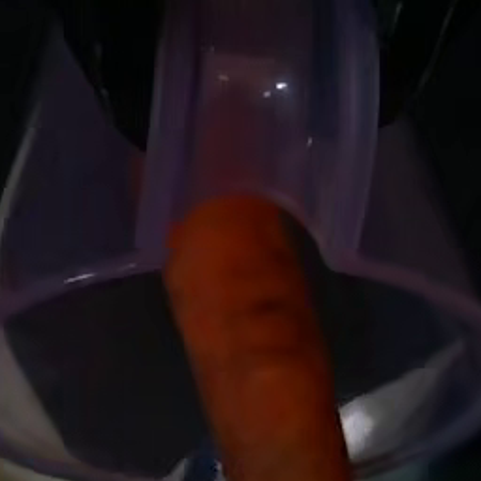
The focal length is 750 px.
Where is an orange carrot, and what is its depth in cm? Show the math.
Pixel: (271, 404)
Opposite edges: (218, 450), (341, 420)
Span in pixels = √((341 - 218)² + (450 - 420)²) = 127 px
Physical span ≈ 1.4 cm
Distance = focal length × physical span / span in pixels = 750 × 1.4 / 127 = 8.3 cm
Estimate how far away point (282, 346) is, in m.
0.077
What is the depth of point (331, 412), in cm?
8.1
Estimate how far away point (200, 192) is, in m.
0.078
